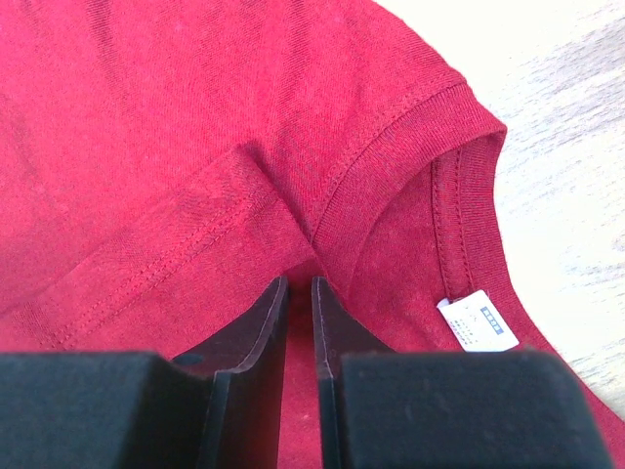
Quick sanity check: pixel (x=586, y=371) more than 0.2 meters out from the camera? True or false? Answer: False
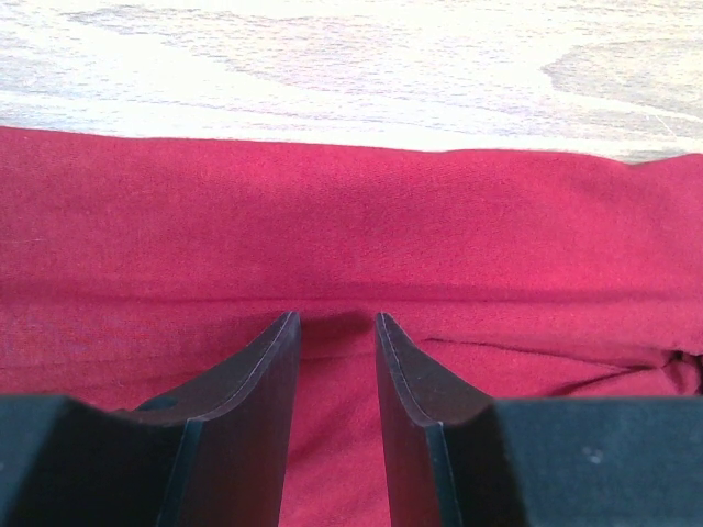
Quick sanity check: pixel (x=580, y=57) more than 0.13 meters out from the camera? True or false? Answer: True
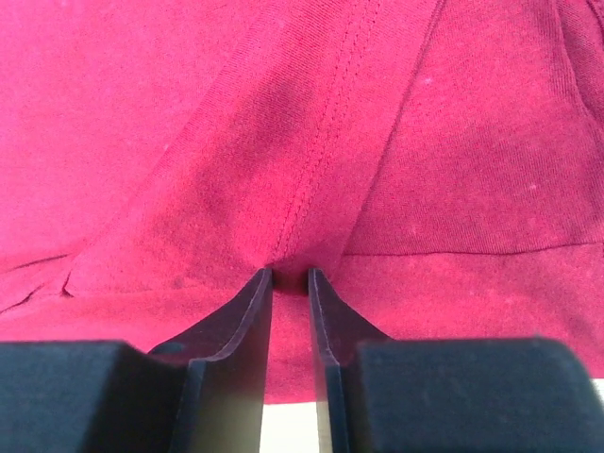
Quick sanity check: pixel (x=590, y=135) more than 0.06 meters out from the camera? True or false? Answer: True
